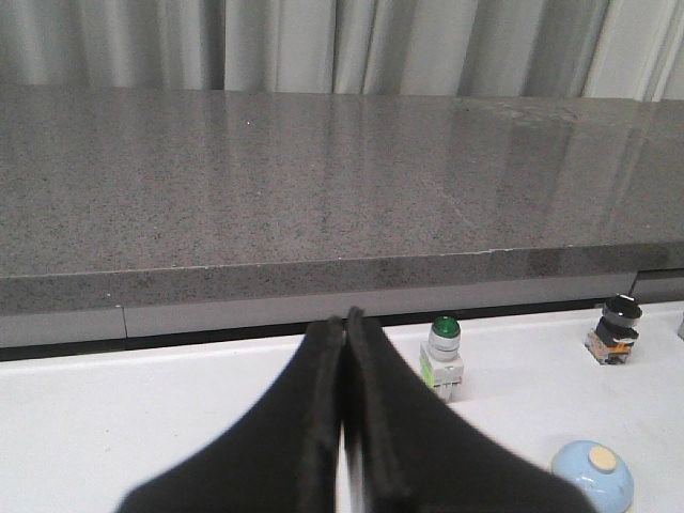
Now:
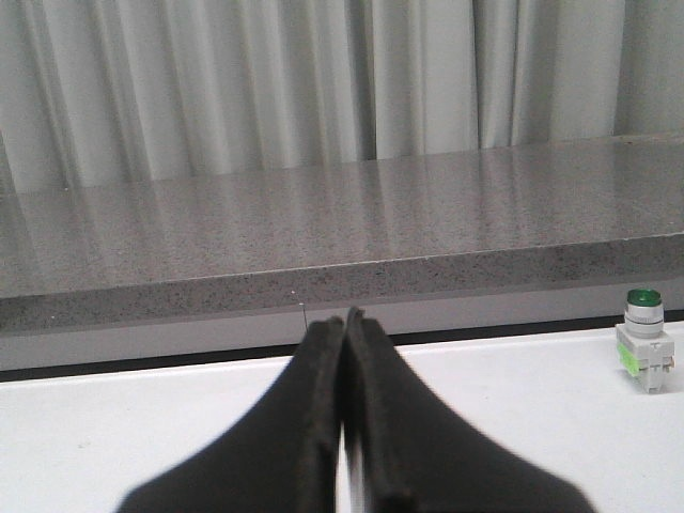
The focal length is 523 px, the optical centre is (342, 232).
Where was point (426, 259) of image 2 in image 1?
[258, 266]
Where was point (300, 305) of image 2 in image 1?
[117, 307]
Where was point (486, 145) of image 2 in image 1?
[339, 90]
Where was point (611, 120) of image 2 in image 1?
[457, 77]
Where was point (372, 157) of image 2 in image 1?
[219, 86]
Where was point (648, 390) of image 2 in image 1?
hidden
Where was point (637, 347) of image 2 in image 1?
[434, 370]
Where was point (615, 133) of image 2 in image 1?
[458, 92]
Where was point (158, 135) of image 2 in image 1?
out of view
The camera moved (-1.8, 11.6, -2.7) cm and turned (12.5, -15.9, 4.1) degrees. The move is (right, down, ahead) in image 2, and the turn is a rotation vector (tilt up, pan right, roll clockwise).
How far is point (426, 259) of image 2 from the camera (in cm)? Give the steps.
In image 1: (258, 266)
Lens distortion: small
With the camera's turn undone = (258, 266) rotated by (-12.5, 15.9, -4.1) degrees = (411, 385)
Parallax in y = 385 - 259 = 126 px
Pixels from centre = 385 - 232 = 153 px
Depth = (focal length · move down - pixels from centre · move ahead) / parallax = (523 · 11.6 - 153 · (-2.7)) / 126 = (6066.8 - (-413.1)) / 126 = 6479.9 / 126 = 51.4 cm
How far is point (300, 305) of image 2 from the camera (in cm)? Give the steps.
In image 1: (117, 307)
Lens distortion: small
With the camera's turn undone = (117, 307) rotated by (-12.5, 15.9, -4.1) degrees = (277, 430)
Parallax in y = 430 - 305 = 125 px
Pixels from centre = 430 - 232 = 198 px
Depth = (focal length · move down - pixels from centre · move ahead) / parallax = (523 · 11.6 - 198 · (-2.7)) / 125 = (6066.8 - (-534.6)) / 125 = 6601.4 / 125 = 52.8 cm
